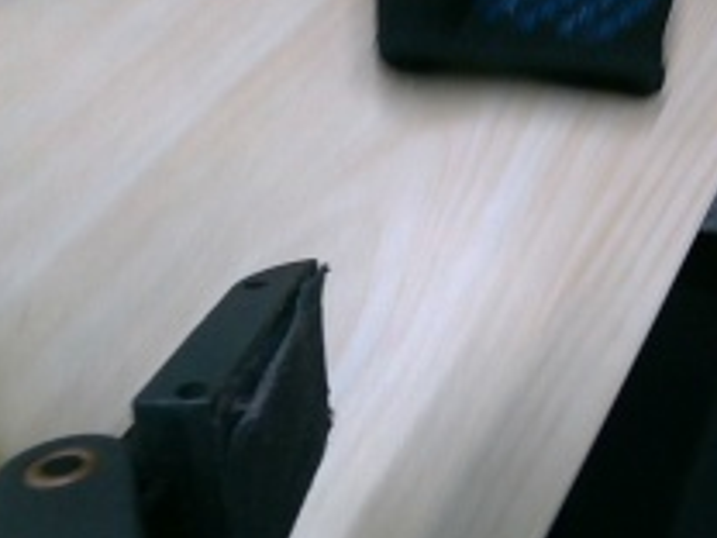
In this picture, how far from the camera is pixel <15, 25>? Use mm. ~198 millimeters
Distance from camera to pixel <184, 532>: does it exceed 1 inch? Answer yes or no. yes
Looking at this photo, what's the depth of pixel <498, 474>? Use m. ~0.135 meters
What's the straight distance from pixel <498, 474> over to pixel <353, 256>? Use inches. ~2.1 inches
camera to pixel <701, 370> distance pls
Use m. ~0.257 meters
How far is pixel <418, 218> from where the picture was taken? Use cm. ~16.4 centimeters
